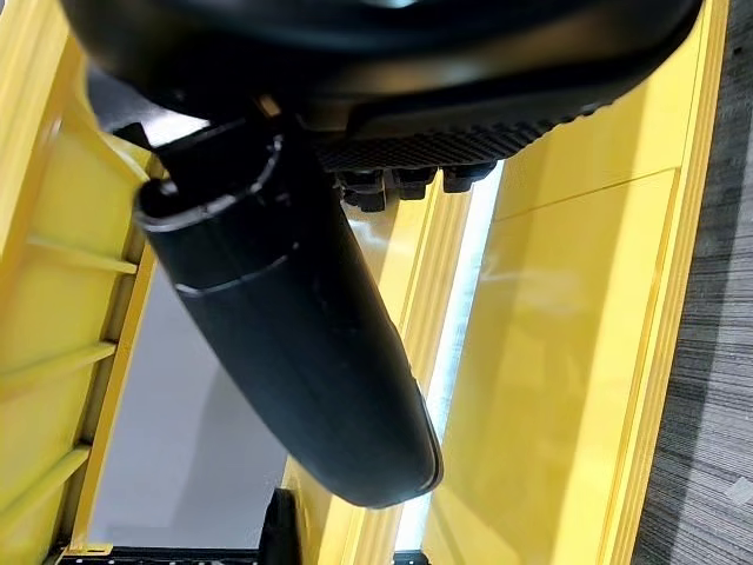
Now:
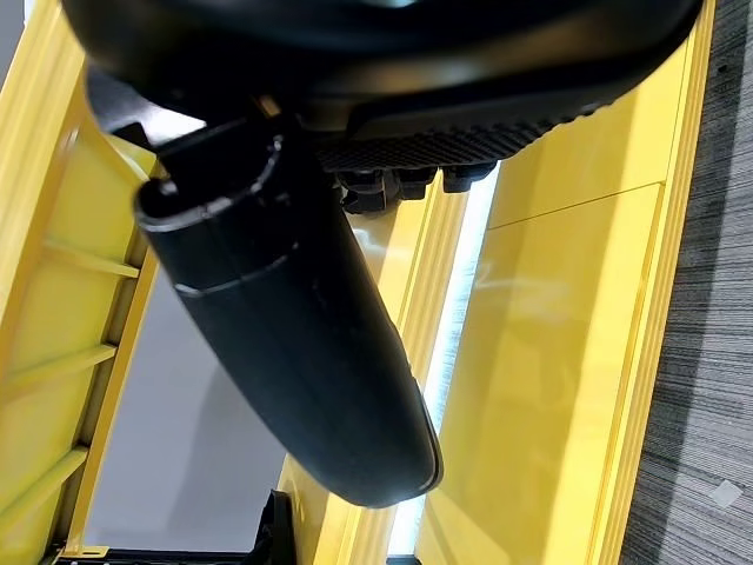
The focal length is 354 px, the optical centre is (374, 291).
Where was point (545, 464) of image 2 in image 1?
[554, 461]
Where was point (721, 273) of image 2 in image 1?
[738, 263]
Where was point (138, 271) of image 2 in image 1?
[136, 267]
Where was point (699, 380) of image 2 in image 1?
[714, 374]
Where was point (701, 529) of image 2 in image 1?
[716, 526]
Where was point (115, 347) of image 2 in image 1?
[115, 345]
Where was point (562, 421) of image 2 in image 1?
[572, 418]
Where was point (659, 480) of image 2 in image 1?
[672, 477]
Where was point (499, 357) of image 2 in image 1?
[506, 351]
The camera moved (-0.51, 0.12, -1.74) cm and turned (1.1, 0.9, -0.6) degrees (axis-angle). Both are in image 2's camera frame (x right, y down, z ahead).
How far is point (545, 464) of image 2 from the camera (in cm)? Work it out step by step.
Match in image 1: (554, 461)
Lens distortion: small
With the camera's turn undone = (554, 461) rotated by (-1.1, -0.9, 0.6) degrees = (547, 470)
Parallax in y = 470 - 464 = 6 px, too small to triangulate
Depth by eye ~ 62.8 cm
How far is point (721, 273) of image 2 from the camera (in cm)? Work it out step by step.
Match in image 1: (738, 263)
Lens distortion: small
With the camera's turn undone = (738, 263) rotated by (-1.1, -0.9, 0.6) degrees = (727, 274)
Parallax in x = 727 - 721 = 6 px, too small to triangulate
Depth by eye ~ 63.6 cm
